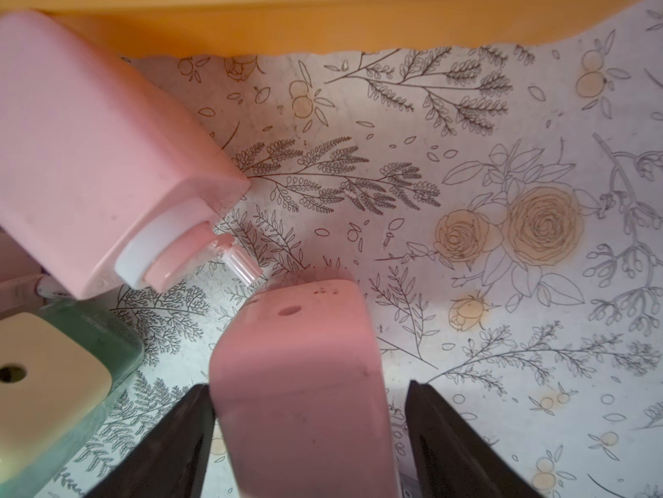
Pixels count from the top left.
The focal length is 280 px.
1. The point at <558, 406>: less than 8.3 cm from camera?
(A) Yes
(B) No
B
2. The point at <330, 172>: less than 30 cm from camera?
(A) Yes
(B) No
A
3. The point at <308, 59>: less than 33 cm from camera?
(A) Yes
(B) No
A
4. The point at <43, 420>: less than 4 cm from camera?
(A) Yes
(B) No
B
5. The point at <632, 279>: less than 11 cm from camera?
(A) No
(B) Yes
A
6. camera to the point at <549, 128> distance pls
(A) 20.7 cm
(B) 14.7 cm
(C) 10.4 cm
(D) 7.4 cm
B
